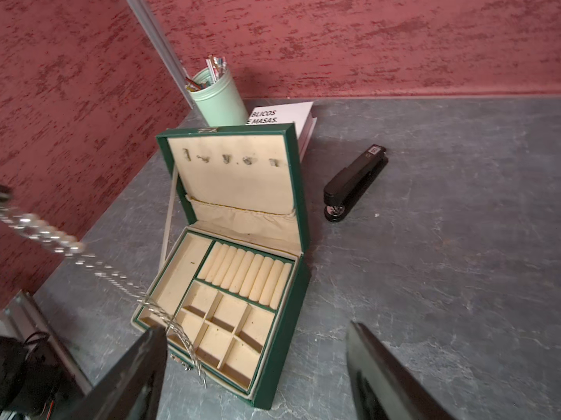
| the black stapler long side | 14.8 cm. |
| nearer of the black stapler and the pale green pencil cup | The black stapler. |
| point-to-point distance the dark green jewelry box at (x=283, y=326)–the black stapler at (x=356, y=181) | 24.3 cm. |
